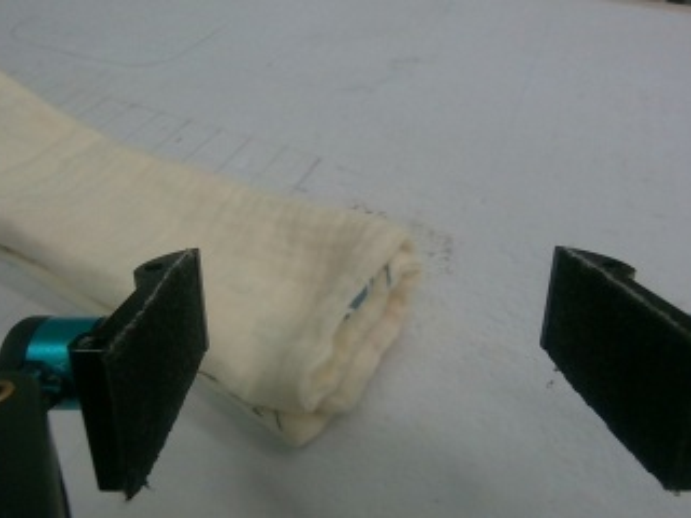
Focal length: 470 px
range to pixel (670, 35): 31.2 centimeters.
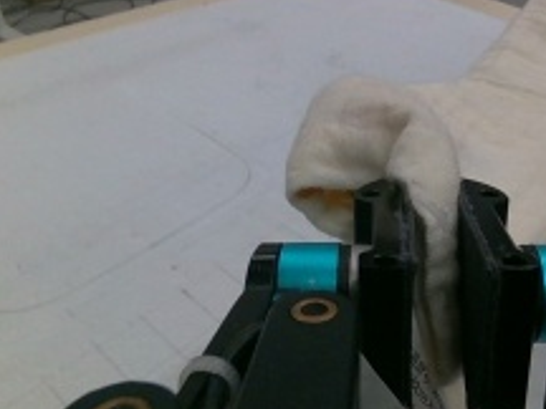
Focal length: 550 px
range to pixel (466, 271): 9.6 centimeters.
